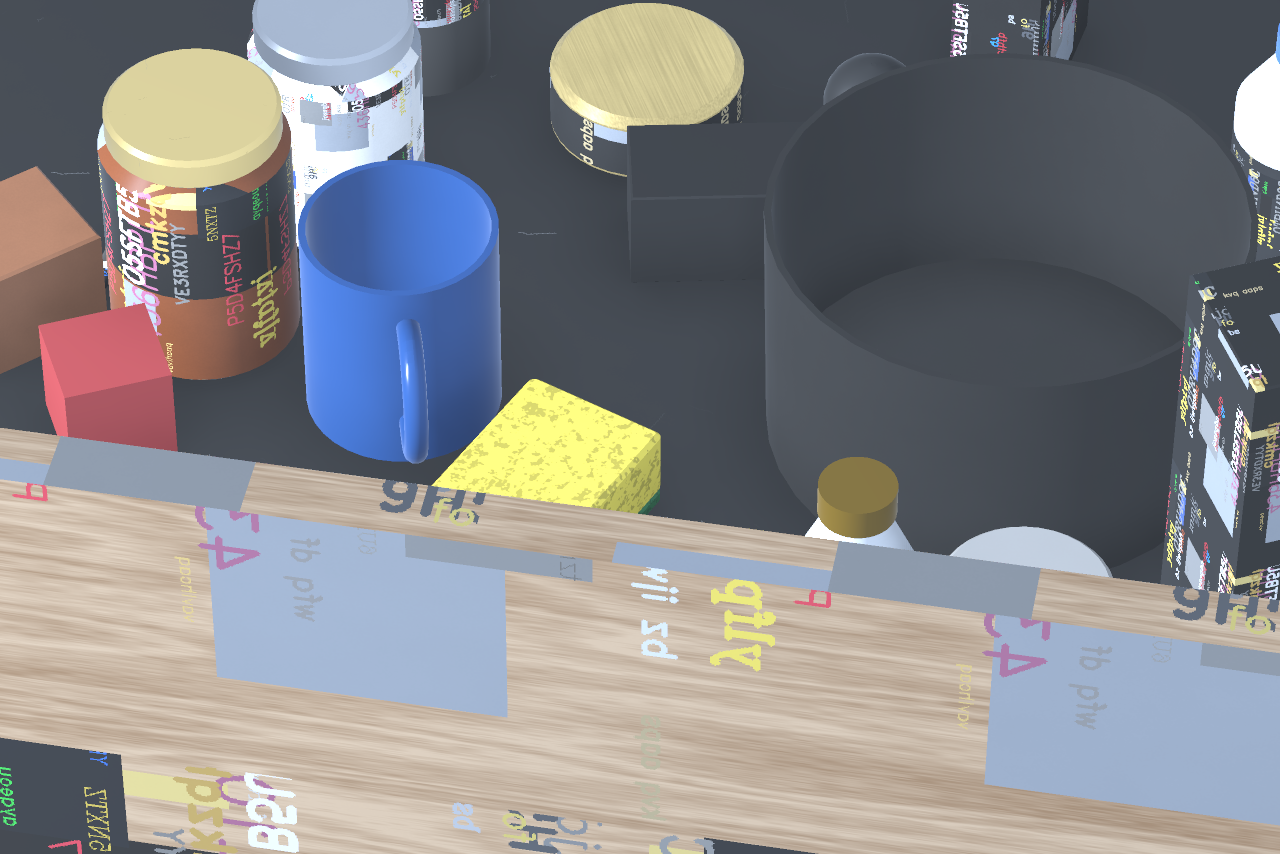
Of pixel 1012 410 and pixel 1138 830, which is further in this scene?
pixel 1012 410

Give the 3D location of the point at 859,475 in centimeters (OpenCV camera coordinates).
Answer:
(8.2, 1.8, 217.3)

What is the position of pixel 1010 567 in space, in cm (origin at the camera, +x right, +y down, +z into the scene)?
(10.3, 3.9, 161.8)

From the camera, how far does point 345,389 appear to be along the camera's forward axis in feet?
7.870

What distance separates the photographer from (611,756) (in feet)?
5.497

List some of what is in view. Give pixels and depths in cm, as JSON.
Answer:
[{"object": "pot", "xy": [995, 281], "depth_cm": 249.2}, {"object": "block", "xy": [109, 379], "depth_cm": 238.8}]

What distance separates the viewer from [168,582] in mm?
1659

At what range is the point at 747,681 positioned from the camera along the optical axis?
5.390ft

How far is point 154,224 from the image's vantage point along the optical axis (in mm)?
2387

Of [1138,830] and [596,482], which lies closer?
[1138,830]

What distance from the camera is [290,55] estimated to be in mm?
2433

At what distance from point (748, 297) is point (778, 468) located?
0.104 m

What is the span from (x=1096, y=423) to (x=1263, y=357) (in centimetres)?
17.1

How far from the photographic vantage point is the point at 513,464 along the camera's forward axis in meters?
2.363

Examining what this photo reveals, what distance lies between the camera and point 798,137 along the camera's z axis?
2391 millimetres

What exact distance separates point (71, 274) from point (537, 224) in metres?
0.211

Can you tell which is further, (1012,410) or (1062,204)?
(1062,204)

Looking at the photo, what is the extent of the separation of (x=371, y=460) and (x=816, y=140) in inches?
8.94
